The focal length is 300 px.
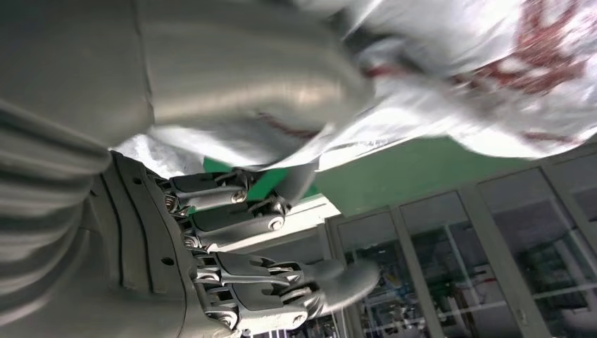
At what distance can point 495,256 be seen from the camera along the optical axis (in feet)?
7.950

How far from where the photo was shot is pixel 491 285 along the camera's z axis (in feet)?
7.738

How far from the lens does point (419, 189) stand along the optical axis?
2.278ft
